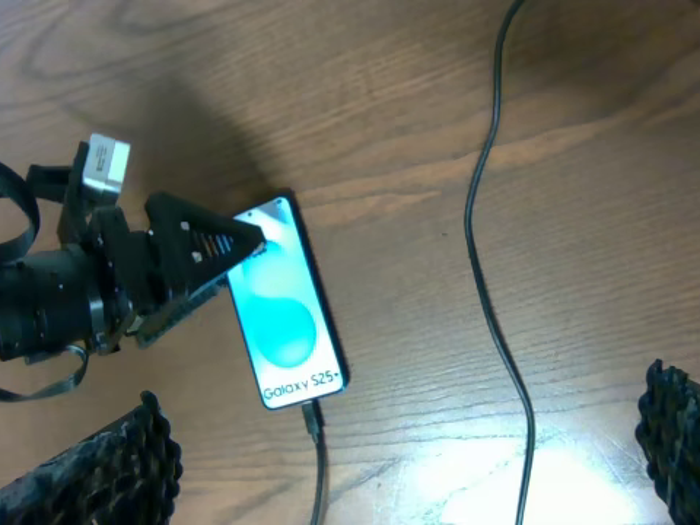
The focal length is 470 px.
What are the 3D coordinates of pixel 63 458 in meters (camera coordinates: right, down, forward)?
(-0.044, 0.030, 0.077)

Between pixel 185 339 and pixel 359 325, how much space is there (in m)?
0.16

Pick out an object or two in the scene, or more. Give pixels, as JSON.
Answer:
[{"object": "cable", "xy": [483, 285]}]

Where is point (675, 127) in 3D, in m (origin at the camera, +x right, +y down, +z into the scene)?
(0.208, -0.086, 0.282)

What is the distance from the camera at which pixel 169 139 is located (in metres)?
0.42

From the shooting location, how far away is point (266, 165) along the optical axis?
39.0 centimetres

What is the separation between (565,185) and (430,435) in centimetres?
19.8

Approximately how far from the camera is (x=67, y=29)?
1.549ft

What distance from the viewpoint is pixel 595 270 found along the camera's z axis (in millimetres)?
298

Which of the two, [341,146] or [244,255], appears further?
[341,146]

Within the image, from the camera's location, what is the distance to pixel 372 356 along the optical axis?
35.4 centimetres

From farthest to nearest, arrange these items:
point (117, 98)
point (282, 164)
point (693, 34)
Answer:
1. point (117, 98)
2. point (282, 164)
3. point (693, 34)

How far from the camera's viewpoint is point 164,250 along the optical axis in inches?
11.00

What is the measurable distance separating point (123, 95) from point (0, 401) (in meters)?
0.32

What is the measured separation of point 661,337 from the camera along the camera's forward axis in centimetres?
28.3

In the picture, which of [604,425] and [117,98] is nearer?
[604,425]

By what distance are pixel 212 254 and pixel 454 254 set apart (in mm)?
163

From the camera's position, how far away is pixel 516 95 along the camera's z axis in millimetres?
319
